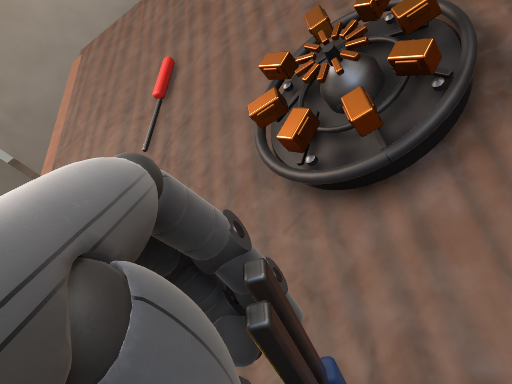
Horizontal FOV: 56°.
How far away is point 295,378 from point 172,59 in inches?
38.09

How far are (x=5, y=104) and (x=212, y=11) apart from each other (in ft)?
6.27

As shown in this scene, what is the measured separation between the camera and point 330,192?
0.57 meters

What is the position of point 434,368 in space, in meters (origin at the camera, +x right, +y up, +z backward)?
(0.145, -0.143, -0.395)

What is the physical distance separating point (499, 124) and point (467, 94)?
5.6 centimetres

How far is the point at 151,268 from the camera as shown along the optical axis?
6.66 inches

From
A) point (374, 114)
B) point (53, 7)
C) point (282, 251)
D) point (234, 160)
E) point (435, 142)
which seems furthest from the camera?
point (53, 7)

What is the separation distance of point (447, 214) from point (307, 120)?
0.17 m

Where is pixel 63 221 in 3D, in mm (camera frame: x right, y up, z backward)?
(-35, -5, -88)

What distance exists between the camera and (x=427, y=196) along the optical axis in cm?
48.9

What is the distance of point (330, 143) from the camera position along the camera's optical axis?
22.61 inches

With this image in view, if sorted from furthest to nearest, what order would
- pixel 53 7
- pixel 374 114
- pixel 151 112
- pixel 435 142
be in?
pixel 53 7 → pixel 151 112 → pixel 435 142 → pixel 374 114

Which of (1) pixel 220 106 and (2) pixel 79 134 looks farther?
(2) pixel 79 134

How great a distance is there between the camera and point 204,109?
859 millimetres

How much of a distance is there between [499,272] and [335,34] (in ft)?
1.04

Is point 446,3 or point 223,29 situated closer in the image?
point 446,3

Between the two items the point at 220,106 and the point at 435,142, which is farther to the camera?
the point at 220,106

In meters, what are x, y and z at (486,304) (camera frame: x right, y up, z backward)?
(0.189, -0.092, -0.398)

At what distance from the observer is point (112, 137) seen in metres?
1.03

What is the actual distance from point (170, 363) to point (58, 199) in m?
0.04

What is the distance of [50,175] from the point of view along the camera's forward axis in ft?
0.35

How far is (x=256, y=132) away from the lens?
64.4 cm

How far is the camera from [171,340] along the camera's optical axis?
87 mm
